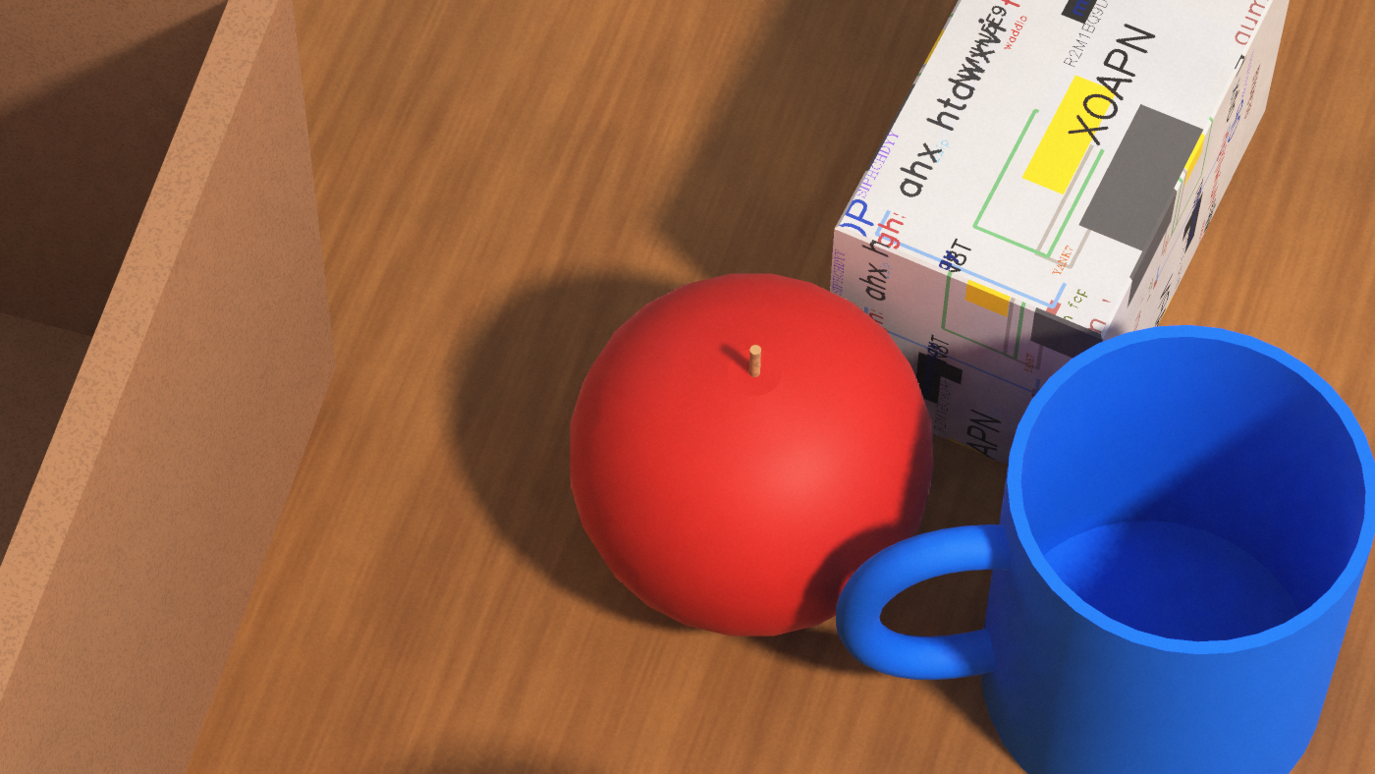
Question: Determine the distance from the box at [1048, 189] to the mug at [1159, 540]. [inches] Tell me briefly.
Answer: Best guess: 3.7 in.

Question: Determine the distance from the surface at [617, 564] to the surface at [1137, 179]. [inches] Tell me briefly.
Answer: Best guess: 5.8 in.

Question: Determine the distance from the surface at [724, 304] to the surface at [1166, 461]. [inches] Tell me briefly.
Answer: Best guess: 4.4 in.

